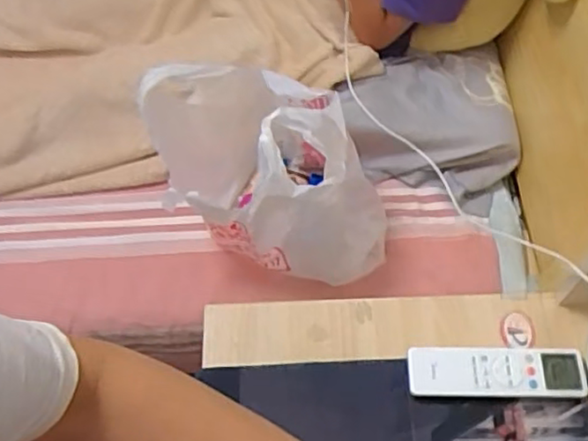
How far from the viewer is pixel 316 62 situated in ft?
3.66

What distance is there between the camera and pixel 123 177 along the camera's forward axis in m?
1.10

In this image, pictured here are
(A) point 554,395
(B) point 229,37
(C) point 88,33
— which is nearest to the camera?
(A) point 554,395

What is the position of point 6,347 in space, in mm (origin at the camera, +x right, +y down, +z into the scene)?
(-152, 67, 350)

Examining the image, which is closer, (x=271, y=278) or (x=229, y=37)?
(x=271, y=278)

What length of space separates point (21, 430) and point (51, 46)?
1009mm

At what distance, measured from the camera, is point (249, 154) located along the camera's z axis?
40.81 inches

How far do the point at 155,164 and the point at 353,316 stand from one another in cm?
54.2

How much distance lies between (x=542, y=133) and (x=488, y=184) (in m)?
0.12

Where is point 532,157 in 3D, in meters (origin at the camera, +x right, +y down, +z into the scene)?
(0.394, -0.104, 1.063)

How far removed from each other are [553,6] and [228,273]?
0.66m

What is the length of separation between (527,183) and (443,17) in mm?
312

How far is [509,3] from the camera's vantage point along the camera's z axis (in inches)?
43.50

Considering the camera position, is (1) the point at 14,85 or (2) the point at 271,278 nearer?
(2) the point at 271,278

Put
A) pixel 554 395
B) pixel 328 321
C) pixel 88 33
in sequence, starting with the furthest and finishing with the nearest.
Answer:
1. pixel 88 33
2. pixel 328 321
3. pixel 554 395

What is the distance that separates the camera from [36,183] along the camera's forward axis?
1.09m

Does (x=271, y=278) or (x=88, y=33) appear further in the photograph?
(x=88, y=33)

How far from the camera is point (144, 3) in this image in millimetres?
1298

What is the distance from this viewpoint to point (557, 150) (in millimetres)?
1024

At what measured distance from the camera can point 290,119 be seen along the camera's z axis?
2.601ft

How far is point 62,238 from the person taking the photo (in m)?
1.07

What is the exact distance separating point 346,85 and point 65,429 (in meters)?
0.80

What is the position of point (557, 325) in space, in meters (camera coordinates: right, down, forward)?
(0.284, 0.113, 0.694)
